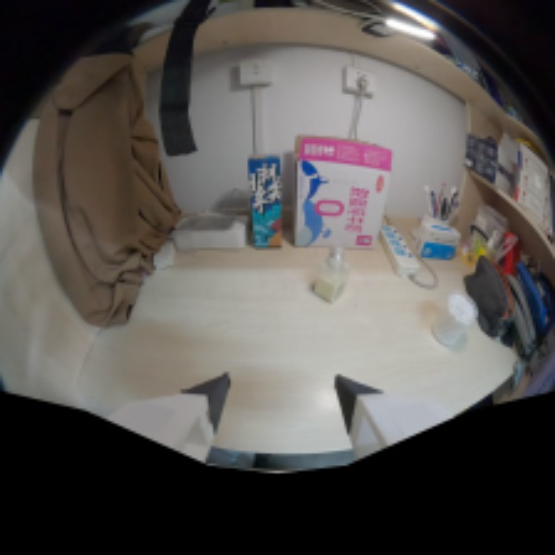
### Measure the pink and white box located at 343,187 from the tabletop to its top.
0.270 metres

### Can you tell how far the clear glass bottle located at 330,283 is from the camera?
0.387 metres

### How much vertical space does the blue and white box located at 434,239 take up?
0.099 metres

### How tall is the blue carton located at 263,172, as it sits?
0.227 metres

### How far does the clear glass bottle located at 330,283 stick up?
0.102 metres

